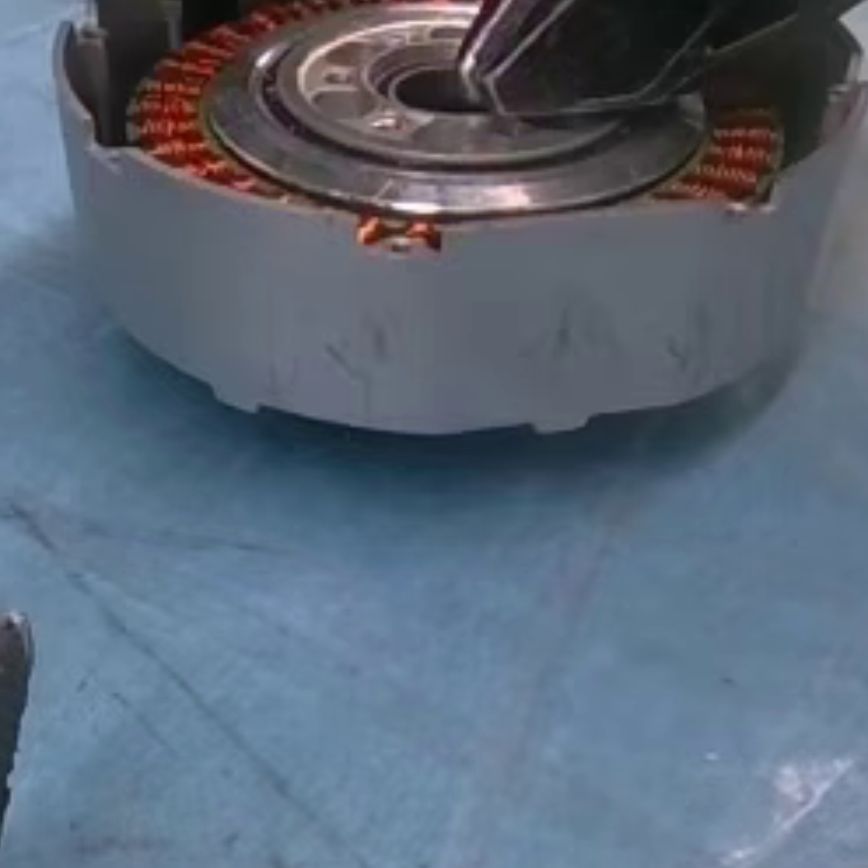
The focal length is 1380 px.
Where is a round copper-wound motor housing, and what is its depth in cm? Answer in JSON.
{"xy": [344, 246], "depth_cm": 13.2}
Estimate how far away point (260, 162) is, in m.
0.152
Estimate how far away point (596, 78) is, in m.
0.153
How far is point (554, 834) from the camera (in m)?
0.120
